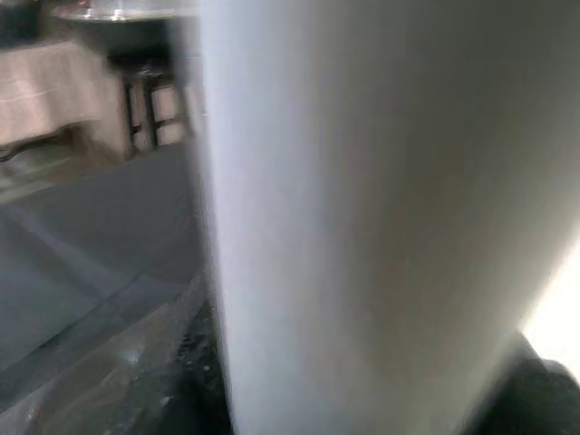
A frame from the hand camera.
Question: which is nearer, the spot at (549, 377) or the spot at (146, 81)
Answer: The spot at (549, 377)

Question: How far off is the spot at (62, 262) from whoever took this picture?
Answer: 9.1 inches

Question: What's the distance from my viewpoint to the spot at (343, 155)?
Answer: 1.7 inches

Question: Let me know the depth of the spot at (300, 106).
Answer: 1.6 inches

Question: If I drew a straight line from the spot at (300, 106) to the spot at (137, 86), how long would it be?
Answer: 38.3 inches

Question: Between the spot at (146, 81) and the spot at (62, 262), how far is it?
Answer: 30.2 inches

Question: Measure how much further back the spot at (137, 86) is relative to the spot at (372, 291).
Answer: 33.2 inches

